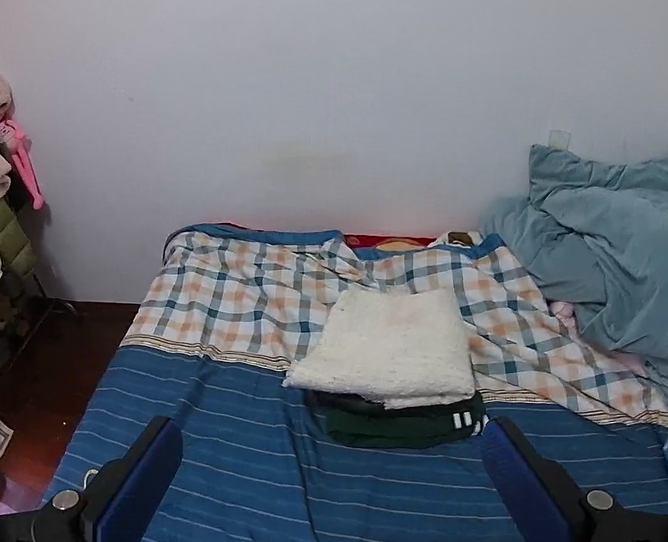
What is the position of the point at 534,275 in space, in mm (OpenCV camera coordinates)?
(527, 2, 923)

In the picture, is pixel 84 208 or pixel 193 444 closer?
pixel 193 444

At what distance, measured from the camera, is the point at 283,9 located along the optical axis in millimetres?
862

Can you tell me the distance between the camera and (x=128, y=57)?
3.125 ft

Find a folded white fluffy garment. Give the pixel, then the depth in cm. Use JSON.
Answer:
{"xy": [390, 350], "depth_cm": 63.2}

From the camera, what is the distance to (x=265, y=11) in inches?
34.24

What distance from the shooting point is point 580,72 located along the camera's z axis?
832mm

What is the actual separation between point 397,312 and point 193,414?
0.445m

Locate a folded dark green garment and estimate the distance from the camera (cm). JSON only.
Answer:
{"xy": [390, 427], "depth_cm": 63.6}

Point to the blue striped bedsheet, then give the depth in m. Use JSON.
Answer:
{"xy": [264, 509], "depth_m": 0.544}

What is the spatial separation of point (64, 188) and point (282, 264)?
0.987 meters

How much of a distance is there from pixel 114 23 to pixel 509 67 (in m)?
1.167

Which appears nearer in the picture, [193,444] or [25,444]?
[193,444]

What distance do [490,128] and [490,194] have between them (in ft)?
0.712

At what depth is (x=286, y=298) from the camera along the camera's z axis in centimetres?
97.6

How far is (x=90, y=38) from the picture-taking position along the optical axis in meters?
0.903

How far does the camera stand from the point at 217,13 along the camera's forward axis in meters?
0.875

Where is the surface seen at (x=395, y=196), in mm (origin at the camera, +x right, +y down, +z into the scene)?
(188, -230, 1171)

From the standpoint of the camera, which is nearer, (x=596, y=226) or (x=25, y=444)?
(x=596, y=226)

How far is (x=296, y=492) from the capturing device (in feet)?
1.878
